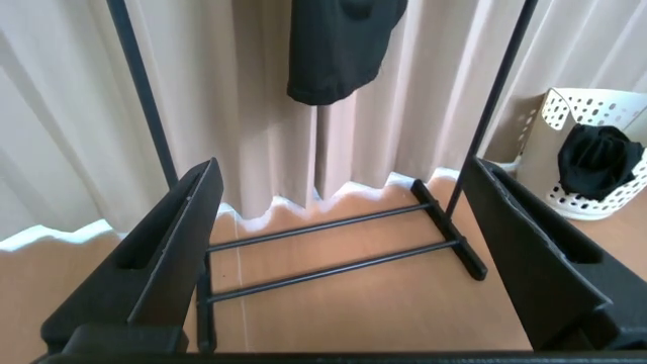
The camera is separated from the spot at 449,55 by 90 centimetres.
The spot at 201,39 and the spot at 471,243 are 94 centimetres apart.
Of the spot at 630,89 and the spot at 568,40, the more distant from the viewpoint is the spot at 630,89.
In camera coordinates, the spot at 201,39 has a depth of 73 centimetres.
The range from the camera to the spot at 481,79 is 102 centimetres.
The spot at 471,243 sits 102 centimetres from the camera.
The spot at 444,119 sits 102 centimetres from the camera.
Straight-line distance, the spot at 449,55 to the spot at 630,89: 80 centimetres.
